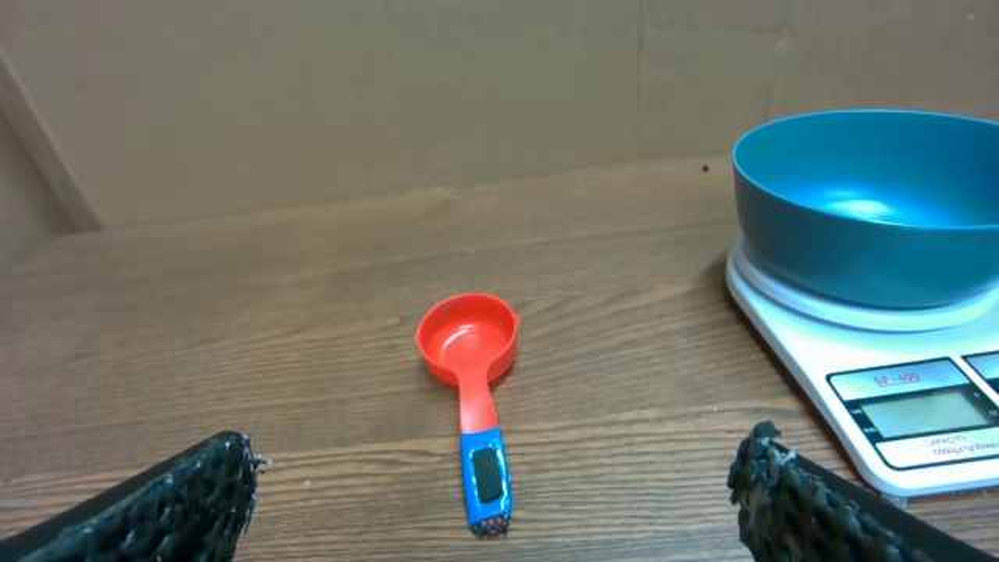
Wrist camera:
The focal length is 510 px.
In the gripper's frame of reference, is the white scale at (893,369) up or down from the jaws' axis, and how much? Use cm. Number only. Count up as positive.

-8.5

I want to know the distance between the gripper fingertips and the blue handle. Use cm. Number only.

17.1

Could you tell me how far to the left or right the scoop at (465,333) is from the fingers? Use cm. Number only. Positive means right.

-2.4

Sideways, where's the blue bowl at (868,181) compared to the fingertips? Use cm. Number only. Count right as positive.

26.1

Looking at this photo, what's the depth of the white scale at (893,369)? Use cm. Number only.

26.4

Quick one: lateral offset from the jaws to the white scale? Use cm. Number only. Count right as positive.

20.7

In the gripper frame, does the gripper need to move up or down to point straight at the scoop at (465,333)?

down

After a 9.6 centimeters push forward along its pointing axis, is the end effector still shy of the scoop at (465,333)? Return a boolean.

True

